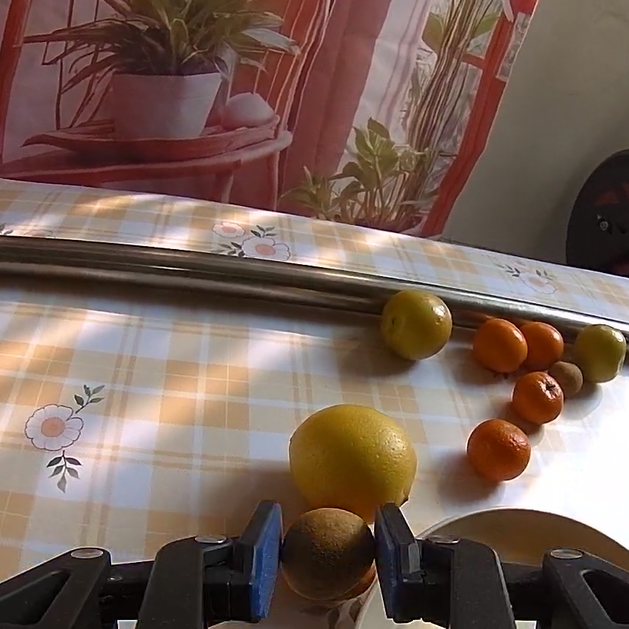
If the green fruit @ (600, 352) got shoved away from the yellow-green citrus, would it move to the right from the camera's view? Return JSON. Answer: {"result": "yes"}
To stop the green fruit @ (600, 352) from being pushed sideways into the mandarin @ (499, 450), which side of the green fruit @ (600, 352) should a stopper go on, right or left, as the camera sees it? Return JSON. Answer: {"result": "left"}
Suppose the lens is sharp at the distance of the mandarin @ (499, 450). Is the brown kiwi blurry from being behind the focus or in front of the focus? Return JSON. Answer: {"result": "in front of the focus"}
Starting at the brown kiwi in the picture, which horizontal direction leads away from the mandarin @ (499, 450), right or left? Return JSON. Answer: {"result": "left"}
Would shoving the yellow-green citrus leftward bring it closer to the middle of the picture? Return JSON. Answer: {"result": "yes"}
